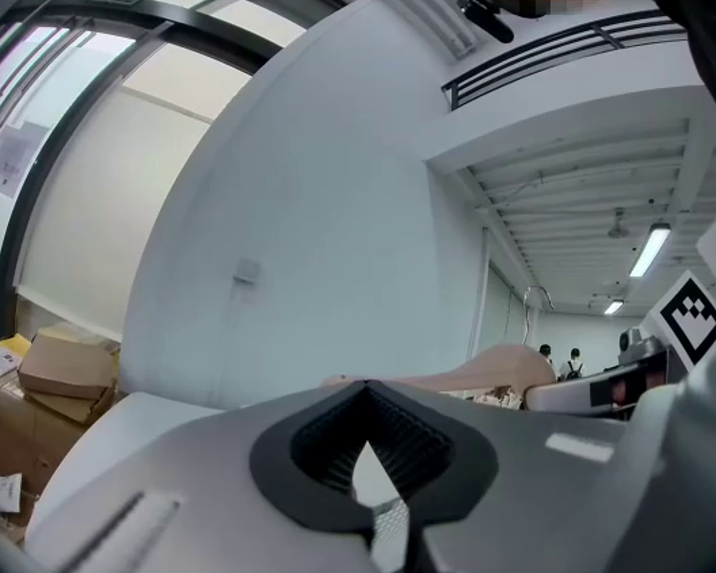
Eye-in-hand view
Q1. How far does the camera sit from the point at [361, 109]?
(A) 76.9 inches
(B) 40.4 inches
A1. B

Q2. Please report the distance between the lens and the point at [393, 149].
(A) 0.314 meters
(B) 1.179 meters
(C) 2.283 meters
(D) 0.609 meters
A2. B

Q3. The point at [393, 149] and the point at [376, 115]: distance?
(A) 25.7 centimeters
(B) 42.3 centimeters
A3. A

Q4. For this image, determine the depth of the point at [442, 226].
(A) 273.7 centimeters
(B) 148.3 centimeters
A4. B

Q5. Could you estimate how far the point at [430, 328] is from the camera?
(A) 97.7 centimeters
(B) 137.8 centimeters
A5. B

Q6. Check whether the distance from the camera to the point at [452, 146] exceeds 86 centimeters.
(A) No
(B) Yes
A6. B

